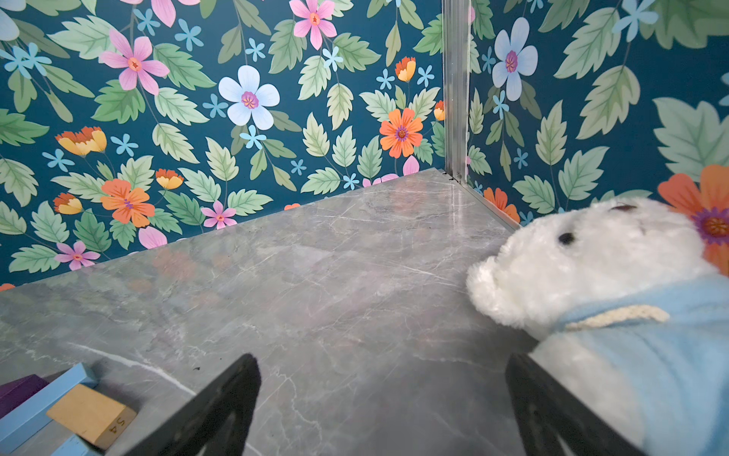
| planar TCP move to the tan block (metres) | left 0.234, down 0.141 |
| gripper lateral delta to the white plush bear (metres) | right 0.127 |
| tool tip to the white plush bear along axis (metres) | 0.055 |
